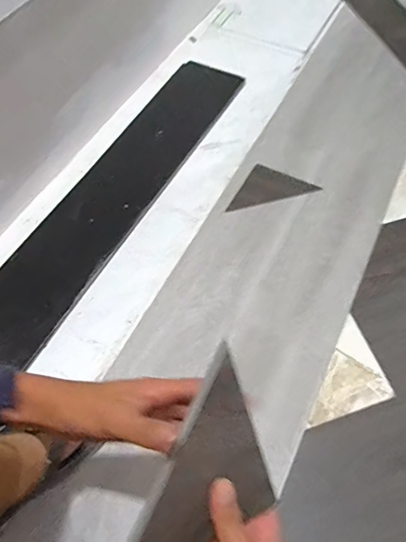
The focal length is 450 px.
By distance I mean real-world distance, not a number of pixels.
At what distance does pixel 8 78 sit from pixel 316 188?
579 millimetres

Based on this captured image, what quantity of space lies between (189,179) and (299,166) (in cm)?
23.4

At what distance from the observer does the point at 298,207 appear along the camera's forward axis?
2.951ft

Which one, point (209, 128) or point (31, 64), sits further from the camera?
point (209, 128)

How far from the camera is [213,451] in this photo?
0.345 meters

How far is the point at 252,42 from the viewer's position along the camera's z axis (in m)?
1.237

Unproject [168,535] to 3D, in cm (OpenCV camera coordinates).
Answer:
(-2.6, 20.4, 34.1)

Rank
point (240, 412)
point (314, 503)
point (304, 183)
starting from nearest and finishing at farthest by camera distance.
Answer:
point (240, 412) < point (314, 503) < point (304, 183)

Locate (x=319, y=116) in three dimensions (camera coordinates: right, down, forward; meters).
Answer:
(0.272, -0.355, 1.052)

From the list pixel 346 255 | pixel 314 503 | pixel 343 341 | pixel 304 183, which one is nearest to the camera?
pixel 314 503

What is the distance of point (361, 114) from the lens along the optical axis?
3.470 ft

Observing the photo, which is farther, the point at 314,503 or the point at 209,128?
the point at 209,128

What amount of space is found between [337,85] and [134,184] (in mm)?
592

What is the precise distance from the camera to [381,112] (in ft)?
3.474

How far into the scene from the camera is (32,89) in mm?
811

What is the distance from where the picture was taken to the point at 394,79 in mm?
1134

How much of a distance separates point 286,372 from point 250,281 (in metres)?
0.183

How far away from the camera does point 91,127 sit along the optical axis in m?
0.995

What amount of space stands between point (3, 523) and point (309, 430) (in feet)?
1.404

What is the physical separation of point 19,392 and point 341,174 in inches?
30.73

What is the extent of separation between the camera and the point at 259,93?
43.31 inches

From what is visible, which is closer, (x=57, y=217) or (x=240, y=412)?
(x=240, y=412)

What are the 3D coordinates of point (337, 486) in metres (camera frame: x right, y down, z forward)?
(0.185, 0.296, 0.597)
